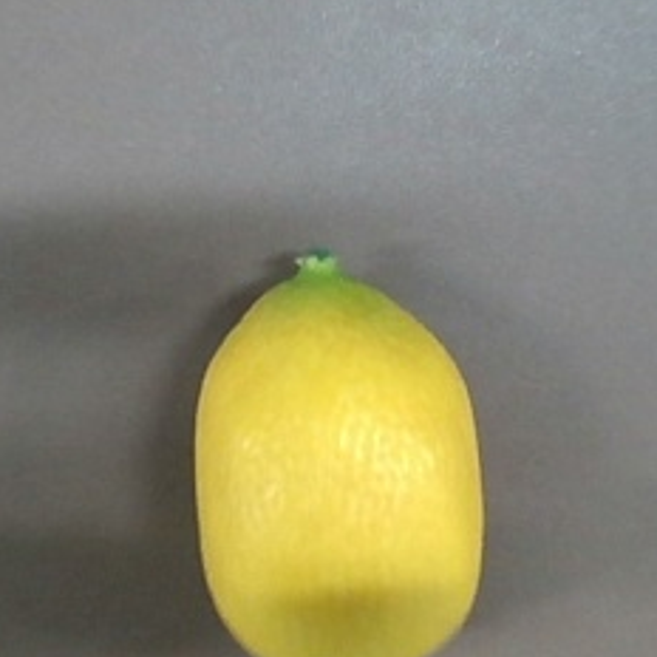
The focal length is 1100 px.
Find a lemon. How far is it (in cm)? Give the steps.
Location: (341, 482)
Edge pixels: (193, 472), (482, 472)
Span in the image = 482 - 193 = 289 px
Real span ~ 5.9 cm
Distance from the camera = focal length * real span / span in the image = 1100 * 5.9 / 289 = 22.5 cm
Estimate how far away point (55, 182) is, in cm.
25.0
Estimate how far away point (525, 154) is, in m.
0.249
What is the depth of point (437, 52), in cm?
24.4
